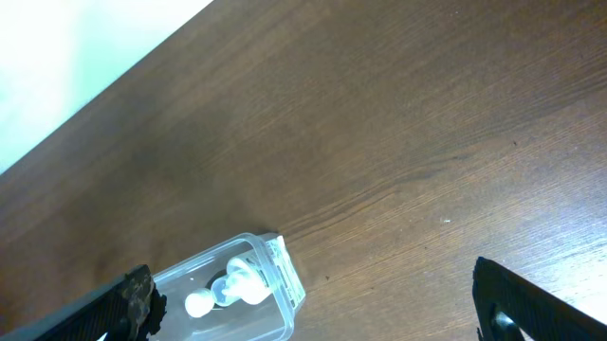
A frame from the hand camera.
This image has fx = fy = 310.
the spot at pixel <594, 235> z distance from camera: 35cm
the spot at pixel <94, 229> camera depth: 58cm
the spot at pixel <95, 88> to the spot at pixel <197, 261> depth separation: 16cm
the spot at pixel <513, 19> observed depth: 38cm
